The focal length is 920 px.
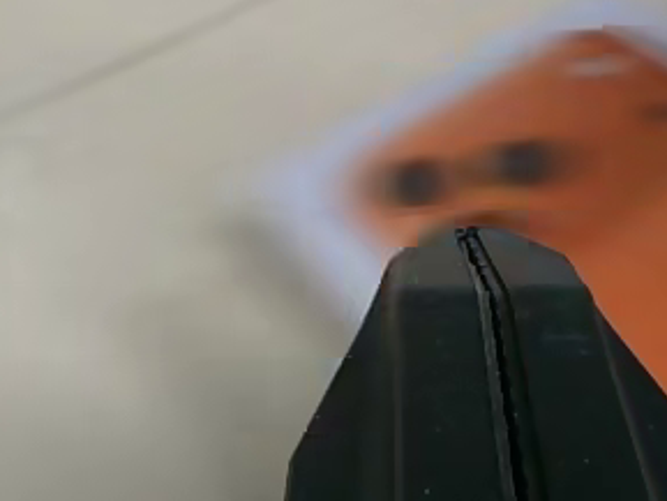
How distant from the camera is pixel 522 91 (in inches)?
7.16

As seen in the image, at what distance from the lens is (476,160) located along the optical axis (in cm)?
16.8

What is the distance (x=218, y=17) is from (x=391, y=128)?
5.14 inches

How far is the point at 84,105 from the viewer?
0.242 meters

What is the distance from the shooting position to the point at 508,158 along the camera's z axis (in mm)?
168

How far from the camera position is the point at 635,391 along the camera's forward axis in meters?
0.068

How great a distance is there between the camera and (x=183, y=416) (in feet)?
0.530

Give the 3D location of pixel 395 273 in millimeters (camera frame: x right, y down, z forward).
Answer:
(5, 2, 77)

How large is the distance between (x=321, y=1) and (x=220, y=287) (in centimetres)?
14.6

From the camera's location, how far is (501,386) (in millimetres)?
66

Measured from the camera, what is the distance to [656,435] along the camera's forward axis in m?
0.065

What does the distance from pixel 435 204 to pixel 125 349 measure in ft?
0.209

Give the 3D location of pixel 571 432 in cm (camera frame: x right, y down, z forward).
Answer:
(1.7, 1.3, 6.3)

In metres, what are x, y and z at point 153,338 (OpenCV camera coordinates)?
(-0.034, 0.016, 0.175)

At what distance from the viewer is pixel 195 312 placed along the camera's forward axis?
0.592 ft

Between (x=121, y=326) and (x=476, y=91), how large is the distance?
0.084 m
